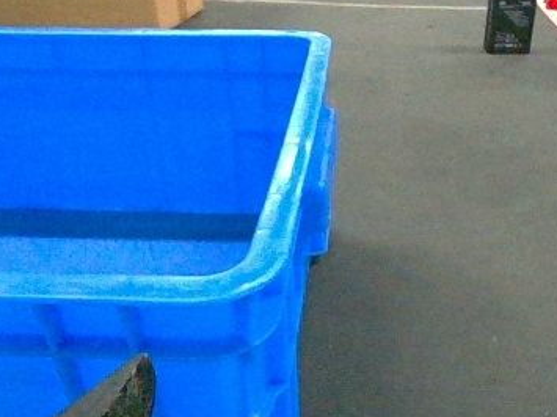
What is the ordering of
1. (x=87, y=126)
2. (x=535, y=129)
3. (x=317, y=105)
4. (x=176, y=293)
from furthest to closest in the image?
1. (x=535, y=129)
2. (x=87, y=126)
3. (x=317, y=105)
4. (x=176, y=293)

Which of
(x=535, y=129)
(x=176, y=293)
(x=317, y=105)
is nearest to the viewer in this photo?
(x=176, y=293)

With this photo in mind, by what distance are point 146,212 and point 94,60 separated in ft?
0.442

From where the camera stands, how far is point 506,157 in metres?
0.703

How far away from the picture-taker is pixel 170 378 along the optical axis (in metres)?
0.234

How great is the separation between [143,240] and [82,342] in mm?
307

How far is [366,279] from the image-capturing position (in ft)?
1.614

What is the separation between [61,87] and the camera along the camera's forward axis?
518 millimetres

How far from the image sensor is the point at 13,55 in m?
0.511

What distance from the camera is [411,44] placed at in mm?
1116

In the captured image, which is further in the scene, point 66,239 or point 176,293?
point 66,239

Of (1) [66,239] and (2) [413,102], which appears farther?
(2) [413,102]

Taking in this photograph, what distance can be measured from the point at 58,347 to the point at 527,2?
3.273ft

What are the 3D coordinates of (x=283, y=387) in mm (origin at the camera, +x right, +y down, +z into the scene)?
(2, 80, 278)

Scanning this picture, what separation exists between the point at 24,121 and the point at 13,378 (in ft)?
1.131

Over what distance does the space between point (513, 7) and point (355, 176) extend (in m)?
0.550

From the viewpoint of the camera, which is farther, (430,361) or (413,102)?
(413,102)

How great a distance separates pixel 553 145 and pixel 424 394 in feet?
1.514

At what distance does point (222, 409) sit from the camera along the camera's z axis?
245 millimetres

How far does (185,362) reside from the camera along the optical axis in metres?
0.231

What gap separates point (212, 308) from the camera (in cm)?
21.7

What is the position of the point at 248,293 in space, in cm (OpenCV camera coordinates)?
(-1.0, 2.8, 21.0)

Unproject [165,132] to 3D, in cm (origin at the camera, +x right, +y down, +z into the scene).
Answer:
(-9.0, -6.1, 52.6)
